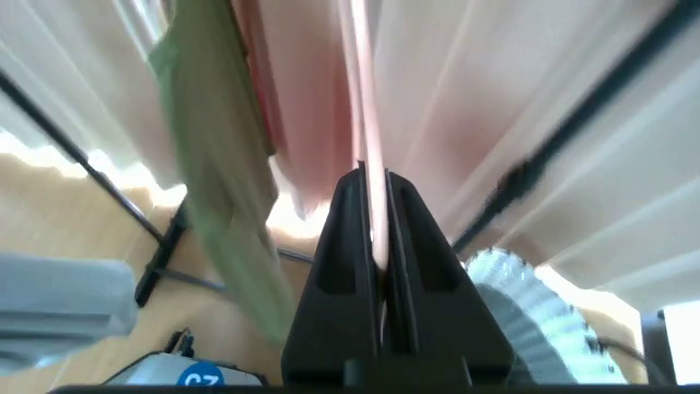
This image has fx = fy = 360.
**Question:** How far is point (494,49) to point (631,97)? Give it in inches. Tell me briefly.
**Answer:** Looks like 8.5 inches.

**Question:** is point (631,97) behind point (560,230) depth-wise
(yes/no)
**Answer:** No.

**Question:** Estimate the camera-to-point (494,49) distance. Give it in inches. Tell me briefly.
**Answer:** It's about 19.6 inches away.

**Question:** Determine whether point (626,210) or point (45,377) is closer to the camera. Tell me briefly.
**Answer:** Point (626,210) sits closer.

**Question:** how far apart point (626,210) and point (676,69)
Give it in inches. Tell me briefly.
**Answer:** 15.6 inches or so.

